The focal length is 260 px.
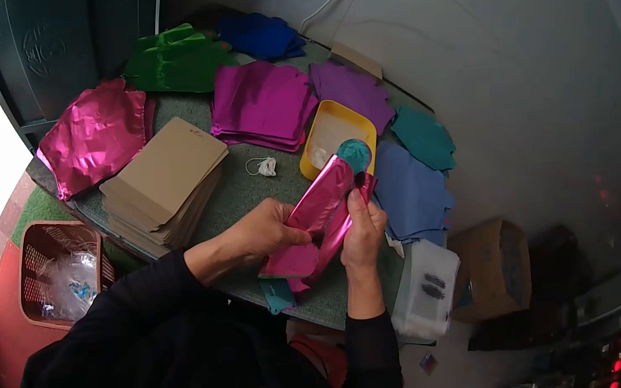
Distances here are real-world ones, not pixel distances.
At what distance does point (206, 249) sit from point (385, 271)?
34.3 cm

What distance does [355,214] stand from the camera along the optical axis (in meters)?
0.33

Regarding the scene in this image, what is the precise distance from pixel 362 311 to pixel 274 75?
1.679 feet

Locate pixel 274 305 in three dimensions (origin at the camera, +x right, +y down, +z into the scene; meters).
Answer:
(-0.052, 0.171, 0.365)

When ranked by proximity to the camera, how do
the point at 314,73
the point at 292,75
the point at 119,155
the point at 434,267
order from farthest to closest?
1. the point at 314,73
2. the point at 292,75
3. the point at 434,267
4. the point at 119,155

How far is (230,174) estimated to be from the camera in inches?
16.85

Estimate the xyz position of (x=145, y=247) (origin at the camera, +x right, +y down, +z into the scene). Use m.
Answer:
(-0.232, 0.078, 0.305)

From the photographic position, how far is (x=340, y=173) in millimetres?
333

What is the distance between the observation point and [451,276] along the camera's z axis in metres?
0.50

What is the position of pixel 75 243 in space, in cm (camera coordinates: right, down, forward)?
(-93.0, 20.9, 69.0)

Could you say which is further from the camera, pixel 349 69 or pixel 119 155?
pixel 349 69

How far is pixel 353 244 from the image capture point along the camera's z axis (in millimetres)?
332

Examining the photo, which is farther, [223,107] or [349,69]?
[349,69]

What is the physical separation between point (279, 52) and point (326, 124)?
0.946 feet

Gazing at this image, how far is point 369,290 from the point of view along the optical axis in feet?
1.11

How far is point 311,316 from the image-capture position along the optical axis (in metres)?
0.38

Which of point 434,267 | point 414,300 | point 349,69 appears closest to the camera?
point 414,300

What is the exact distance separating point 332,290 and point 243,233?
20.4 cm

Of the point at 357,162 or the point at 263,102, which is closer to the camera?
the point at 357,162

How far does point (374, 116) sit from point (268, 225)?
464 millimetres

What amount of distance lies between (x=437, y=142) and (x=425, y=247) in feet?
1.16

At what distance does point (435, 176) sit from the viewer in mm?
606

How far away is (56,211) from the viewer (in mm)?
776
